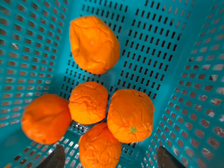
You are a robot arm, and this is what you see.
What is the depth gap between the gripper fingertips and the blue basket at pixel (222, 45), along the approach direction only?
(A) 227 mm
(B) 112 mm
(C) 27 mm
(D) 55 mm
D
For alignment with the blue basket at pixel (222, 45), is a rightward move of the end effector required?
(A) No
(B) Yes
B
